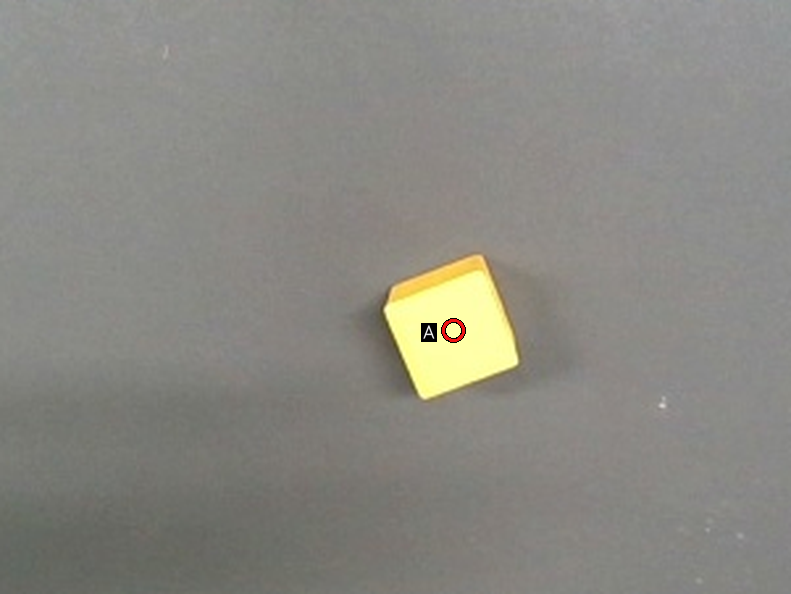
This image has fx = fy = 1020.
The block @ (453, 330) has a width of 5.6 cm.
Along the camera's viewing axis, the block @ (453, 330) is 48.0 cm out.
